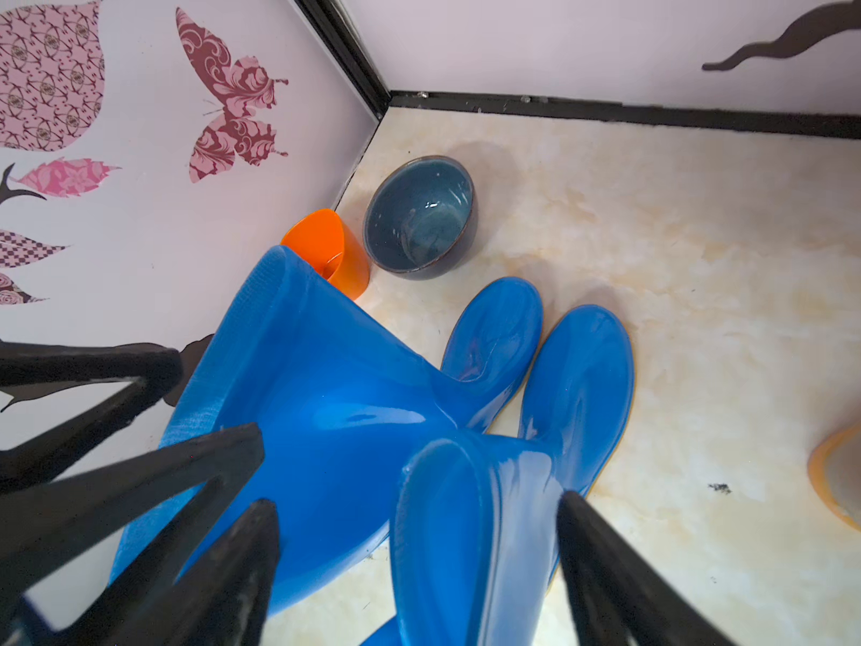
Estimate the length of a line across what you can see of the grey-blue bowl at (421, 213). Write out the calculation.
Actual size ≈ 14.3 cm
Edges: (420, 158), (420, 279)
Apparent size = 279 − 158 = 121 px
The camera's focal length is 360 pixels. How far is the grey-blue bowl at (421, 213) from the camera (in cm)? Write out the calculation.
Depth = focal length × actual size / apparent size = 360 × 14.3 / 121 = 42.5 cm
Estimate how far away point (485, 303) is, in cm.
36.3
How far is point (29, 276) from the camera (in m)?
0.386
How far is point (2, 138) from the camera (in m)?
0.338
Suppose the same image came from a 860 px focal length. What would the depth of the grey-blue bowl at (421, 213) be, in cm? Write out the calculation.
Depth = focal length × actual size / apparent size = 860 × 14.3 / 121 = 101.6 cm
